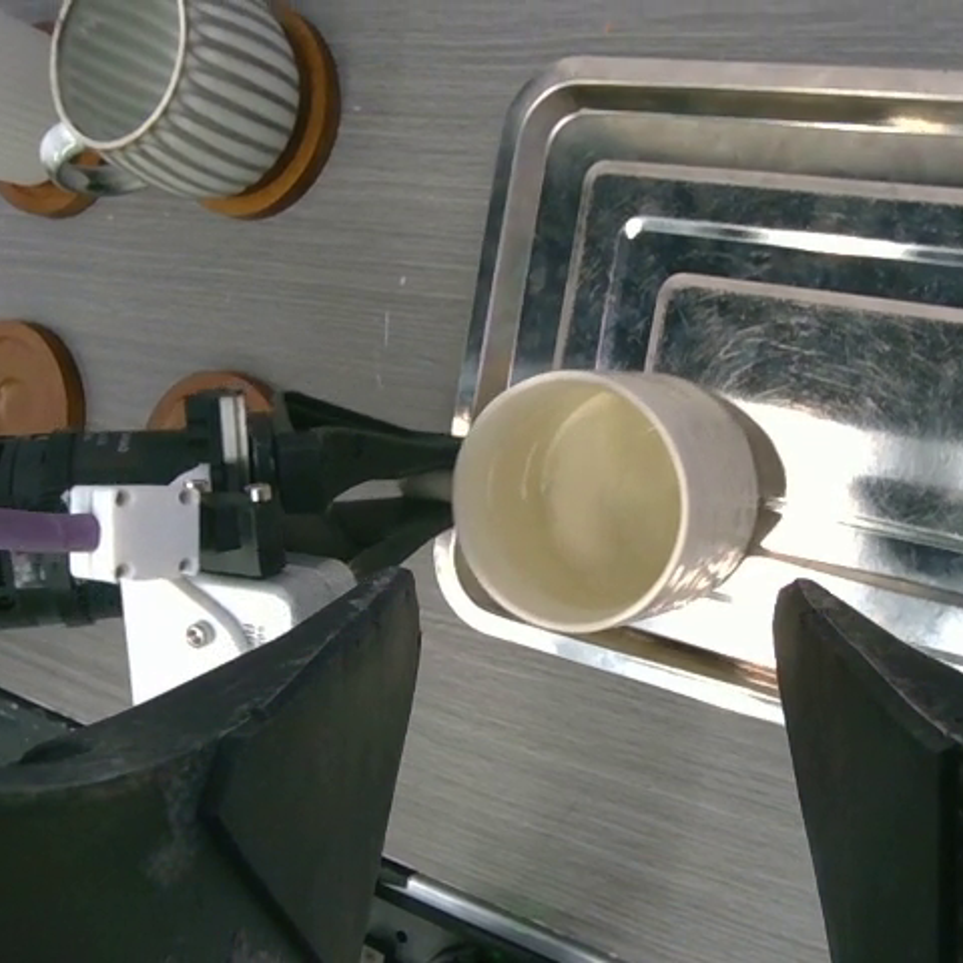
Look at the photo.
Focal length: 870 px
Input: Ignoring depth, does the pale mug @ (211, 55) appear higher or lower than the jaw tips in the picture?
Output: higher
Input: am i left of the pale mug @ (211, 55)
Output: nope
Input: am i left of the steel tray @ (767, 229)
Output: yep
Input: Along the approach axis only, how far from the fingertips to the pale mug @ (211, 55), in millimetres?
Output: approx. 297 mm
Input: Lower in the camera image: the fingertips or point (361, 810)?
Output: point (361, 810)
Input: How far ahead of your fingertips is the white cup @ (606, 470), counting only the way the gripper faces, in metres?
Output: approx. 0.167 m
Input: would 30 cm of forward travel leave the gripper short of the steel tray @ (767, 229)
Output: nope
